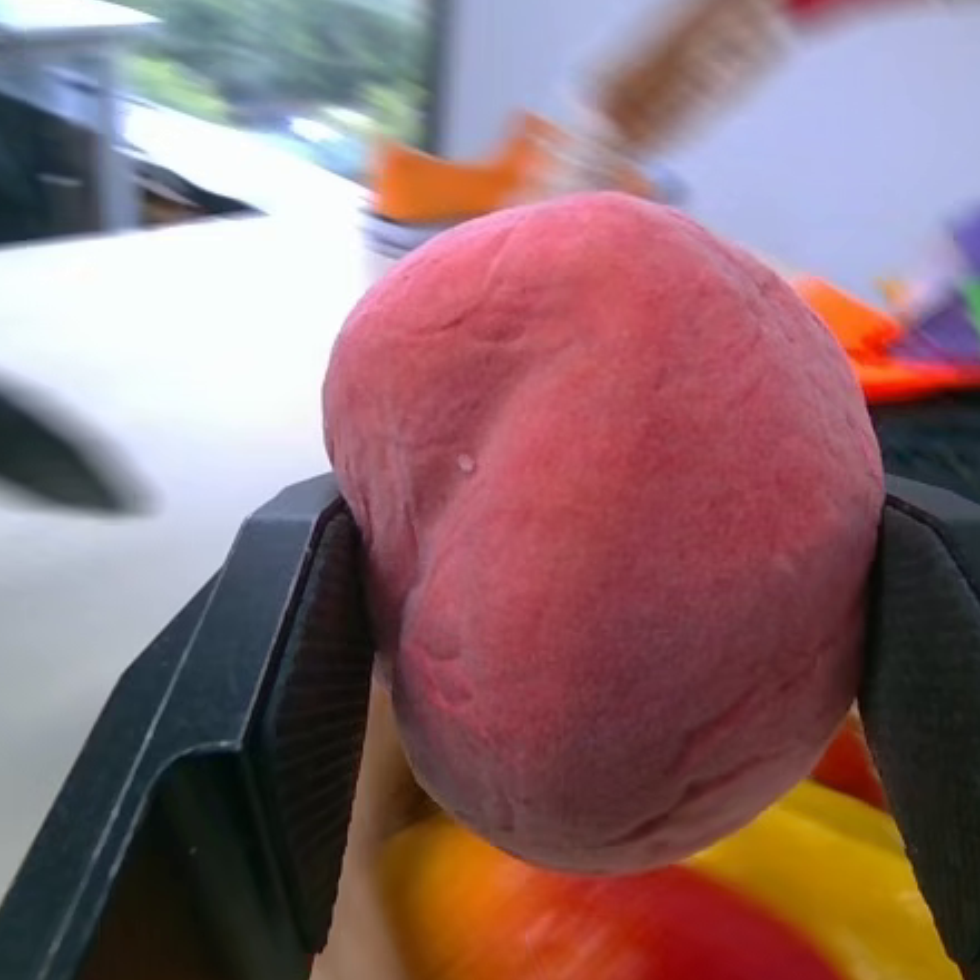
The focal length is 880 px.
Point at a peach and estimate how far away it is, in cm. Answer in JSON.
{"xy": [604, 522], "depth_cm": 7.3}
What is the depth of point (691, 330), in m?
0.078
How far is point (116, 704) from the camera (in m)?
0.063
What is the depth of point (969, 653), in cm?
6.7
